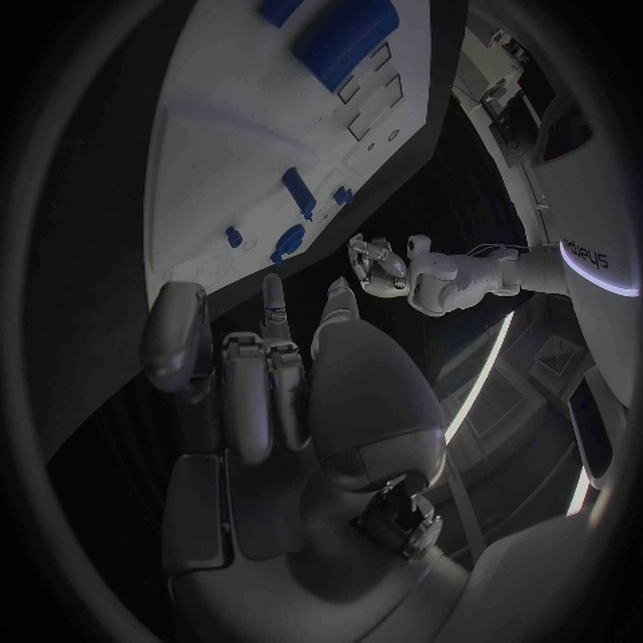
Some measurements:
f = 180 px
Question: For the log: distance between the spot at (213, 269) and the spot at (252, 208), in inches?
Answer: Approximately 3.9 in.

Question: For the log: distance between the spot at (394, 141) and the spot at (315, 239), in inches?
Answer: Approximately 10.7 in.

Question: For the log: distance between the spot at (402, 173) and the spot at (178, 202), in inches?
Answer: Approximately 24.2 in.

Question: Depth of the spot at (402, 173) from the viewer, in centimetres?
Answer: About 46.7 cm from the camera.

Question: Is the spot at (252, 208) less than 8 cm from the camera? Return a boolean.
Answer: false

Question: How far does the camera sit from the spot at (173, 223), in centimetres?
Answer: 9.6 cm.

